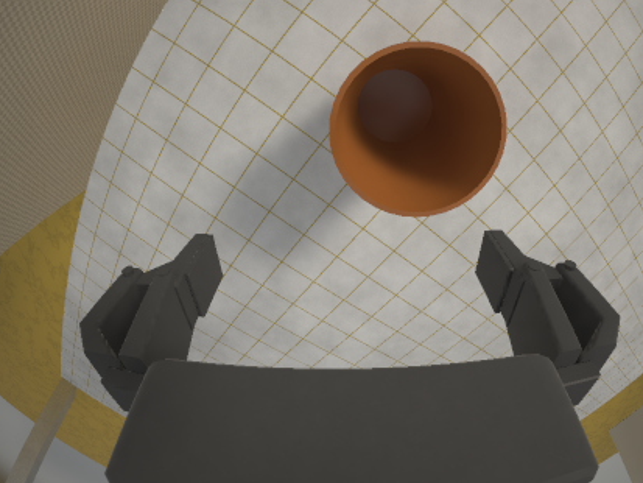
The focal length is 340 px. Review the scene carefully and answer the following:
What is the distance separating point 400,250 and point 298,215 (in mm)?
98

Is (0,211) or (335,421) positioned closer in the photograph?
(335,421)

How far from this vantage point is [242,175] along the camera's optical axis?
0.28m

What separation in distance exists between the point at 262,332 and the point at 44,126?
2.062ft

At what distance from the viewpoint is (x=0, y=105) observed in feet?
1.15

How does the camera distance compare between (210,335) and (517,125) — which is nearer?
(517,125)

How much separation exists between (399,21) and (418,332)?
1.011 feet

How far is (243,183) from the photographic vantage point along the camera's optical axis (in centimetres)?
28.1

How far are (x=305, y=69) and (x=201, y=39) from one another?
0.289 feet

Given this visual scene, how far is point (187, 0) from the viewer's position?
0.20m

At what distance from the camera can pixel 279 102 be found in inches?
9.64

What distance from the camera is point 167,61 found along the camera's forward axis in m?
0.23

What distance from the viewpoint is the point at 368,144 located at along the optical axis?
22.6cm

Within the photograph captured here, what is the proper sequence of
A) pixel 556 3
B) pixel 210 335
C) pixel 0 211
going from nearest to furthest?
1. pixel 556 3
2. pixel 210 335
3. pixel 0 211

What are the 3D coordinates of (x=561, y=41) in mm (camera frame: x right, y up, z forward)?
(194, 165, 193)

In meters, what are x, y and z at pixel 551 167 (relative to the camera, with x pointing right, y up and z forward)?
(0.207, 0.066, 0.250)

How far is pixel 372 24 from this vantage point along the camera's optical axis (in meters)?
0.21
